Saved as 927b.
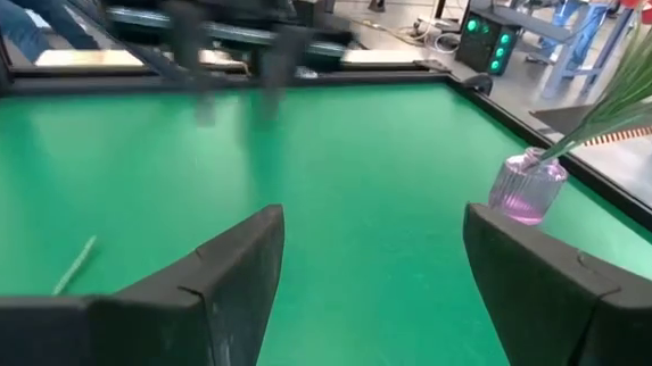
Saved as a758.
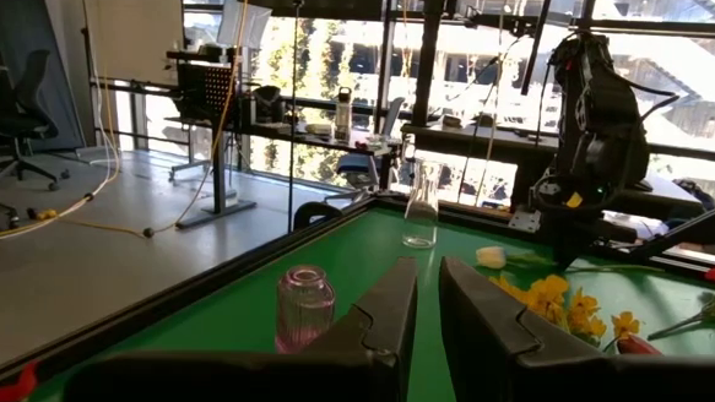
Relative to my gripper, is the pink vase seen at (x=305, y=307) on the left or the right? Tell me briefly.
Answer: I'm going with left.
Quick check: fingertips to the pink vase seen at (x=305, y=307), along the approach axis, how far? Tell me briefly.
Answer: About 18.7 centimeters.
